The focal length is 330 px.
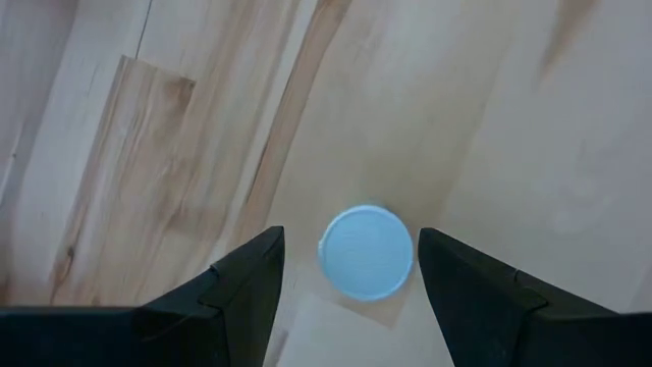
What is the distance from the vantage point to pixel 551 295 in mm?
63

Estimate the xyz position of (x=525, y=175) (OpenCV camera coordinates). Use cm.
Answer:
(8.9, -0.5, 14.8)

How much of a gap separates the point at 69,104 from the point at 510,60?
0.222 metres

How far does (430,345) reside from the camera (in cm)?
15.6

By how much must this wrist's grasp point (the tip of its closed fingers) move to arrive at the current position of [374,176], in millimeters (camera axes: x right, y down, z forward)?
(12, -24, 47)

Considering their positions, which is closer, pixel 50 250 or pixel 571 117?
pixel 571 117

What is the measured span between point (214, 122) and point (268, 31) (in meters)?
0.052

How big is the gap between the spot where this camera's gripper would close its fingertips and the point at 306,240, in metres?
0.057

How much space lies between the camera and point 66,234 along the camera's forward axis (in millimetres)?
178

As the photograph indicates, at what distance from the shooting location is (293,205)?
162 mm

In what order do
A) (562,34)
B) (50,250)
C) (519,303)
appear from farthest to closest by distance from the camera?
1. (50,250)
2. (562,34)
3. (519,303)

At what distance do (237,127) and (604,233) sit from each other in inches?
6.92

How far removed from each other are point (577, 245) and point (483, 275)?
0.354 feet

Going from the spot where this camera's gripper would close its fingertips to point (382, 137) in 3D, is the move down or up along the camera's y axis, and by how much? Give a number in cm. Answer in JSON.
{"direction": "up", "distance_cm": 4.2}

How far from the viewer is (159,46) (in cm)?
16.7

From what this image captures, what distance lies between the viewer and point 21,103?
0.584 ft

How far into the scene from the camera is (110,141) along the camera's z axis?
0.566ft

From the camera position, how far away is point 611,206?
0.471 feet

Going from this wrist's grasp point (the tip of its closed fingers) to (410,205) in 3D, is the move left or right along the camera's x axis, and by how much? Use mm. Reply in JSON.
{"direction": "right", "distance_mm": 28}

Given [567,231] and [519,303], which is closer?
[519,303]

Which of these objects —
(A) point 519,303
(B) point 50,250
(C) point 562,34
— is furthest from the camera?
(B) point 50,250

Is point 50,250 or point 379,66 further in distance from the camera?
point 50,250

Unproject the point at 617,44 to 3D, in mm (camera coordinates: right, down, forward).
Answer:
(125, -61, 141)

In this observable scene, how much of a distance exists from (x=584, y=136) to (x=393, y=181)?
0.085m

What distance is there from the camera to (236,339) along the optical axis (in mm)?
64

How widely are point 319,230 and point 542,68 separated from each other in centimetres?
12.5

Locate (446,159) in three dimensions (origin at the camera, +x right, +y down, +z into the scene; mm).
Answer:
(55, -12, 152)
